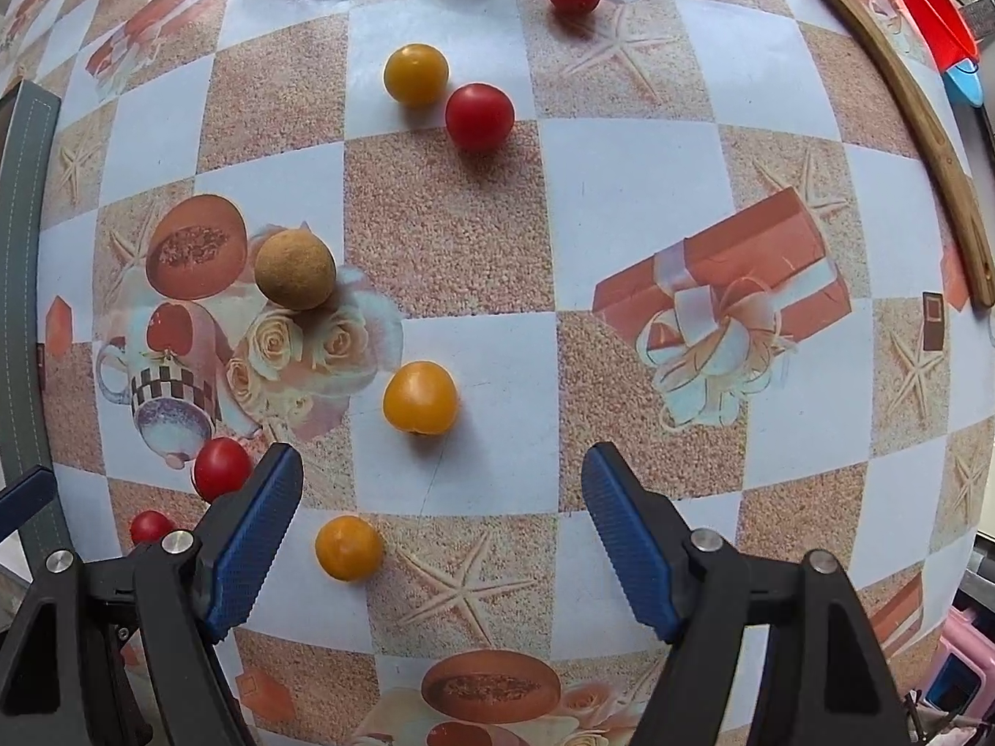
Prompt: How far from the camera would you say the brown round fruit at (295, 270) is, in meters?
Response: It's roughly 0.12 meters from the lens.

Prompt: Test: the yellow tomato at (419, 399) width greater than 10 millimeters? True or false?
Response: True

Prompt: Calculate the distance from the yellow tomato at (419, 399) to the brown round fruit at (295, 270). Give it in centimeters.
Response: Just about 5 centimeters.

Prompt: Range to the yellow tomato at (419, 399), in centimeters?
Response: Roughly 12 centimeters from the viewpoint.

